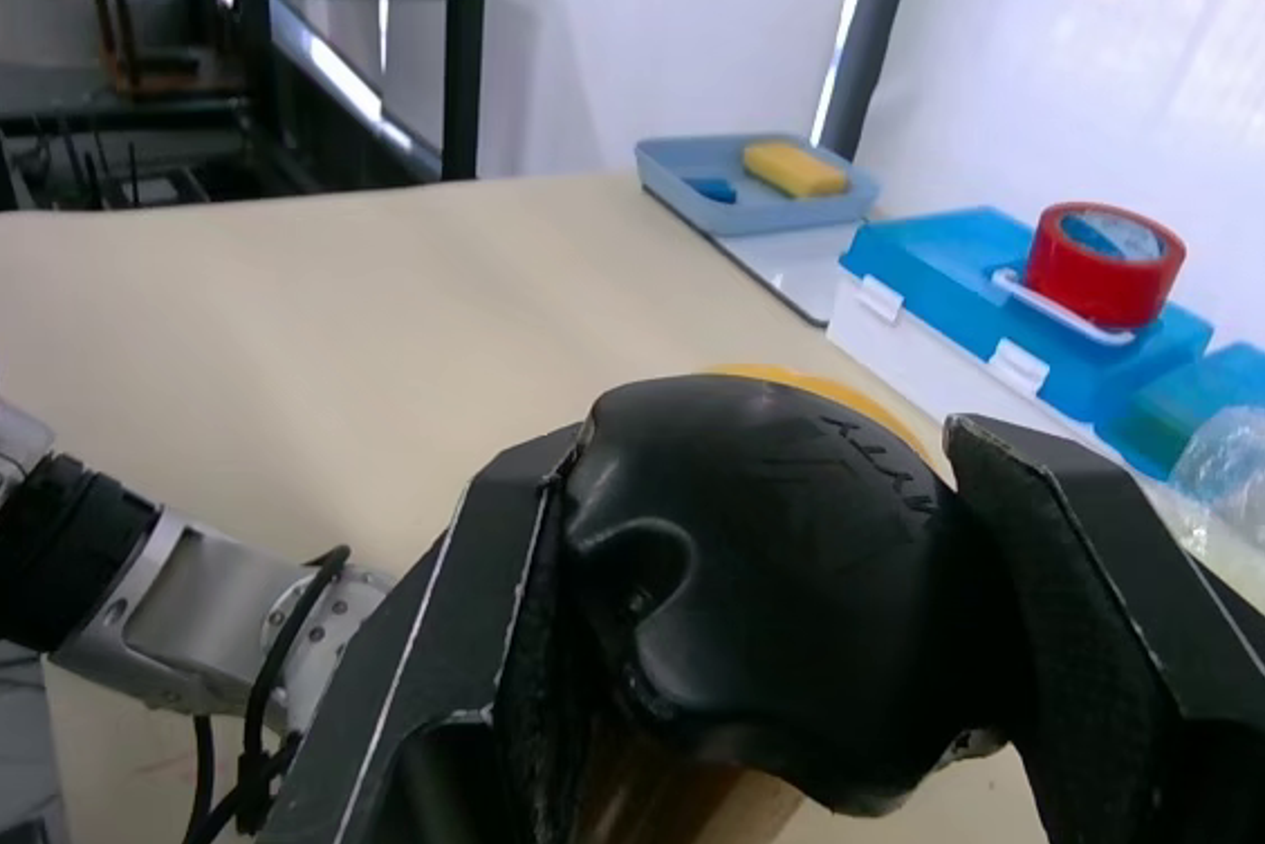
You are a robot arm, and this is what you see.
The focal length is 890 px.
Locate any tray and estimate the distance from the camera (m).
=> [748, 187], 0.873 m
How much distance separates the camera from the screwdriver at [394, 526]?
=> Not in frame.
Find a red tape roll and give the pixel.
=> [1104, 268]
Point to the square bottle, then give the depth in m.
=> Square bottle not visible.
Give the pixel coordinates of a blue box.
=> [983, 324]
